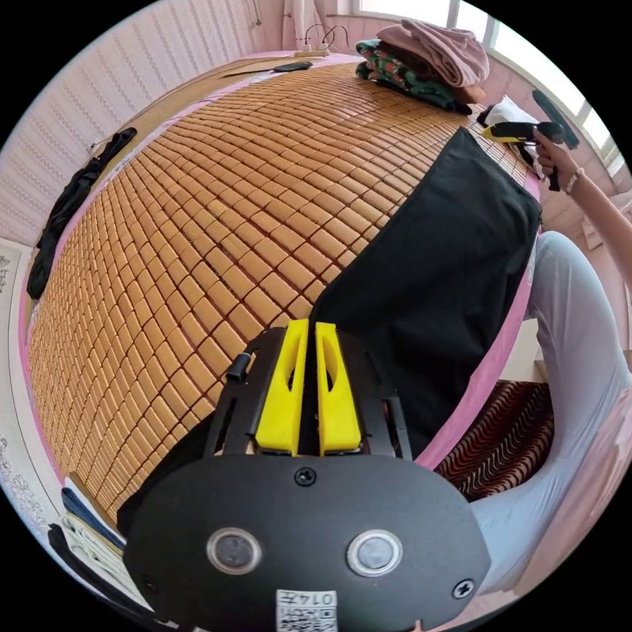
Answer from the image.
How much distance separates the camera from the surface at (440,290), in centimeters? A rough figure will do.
22 centimeters
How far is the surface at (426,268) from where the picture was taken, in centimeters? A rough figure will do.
23 centimeters
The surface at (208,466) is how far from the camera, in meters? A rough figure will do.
0.04 meters
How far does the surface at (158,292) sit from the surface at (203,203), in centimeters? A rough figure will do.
17 centimeters
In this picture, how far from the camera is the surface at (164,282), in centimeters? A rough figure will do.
25 centimeters
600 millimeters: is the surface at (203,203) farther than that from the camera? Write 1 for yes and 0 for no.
0
